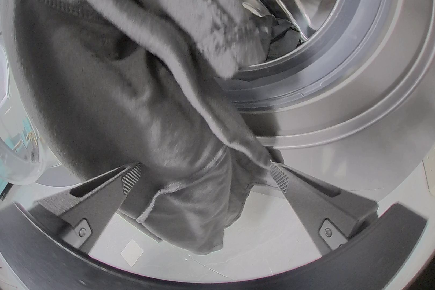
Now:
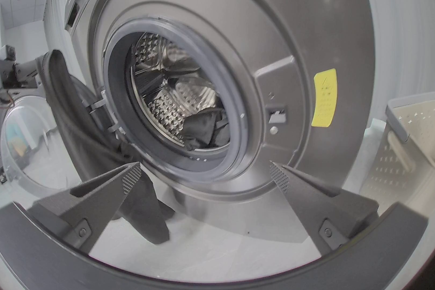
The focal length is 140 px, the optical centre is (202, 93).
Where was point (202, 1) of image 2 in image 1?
out of view
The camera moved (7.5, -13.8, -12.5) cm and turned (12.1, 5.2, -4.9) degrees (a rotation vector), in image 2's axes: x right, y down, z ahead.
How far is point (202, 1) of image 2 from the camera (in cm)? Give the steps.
Match in image 1: out of view, so can't triangulate
Depth ≈ 12.8 cm
